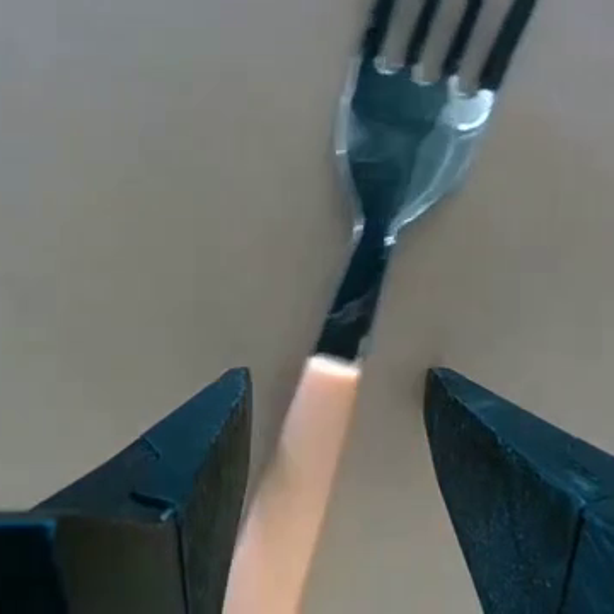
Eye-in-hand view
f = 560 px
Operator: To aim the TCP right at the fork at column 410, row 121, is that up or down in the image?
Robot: up
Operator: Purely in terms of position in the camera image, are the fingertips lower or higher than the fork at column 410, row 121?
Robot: lower
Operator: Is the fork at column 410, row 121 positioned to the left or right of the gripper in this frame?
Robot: right
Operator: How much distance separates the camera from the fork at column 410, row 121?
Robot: around 0.103 m
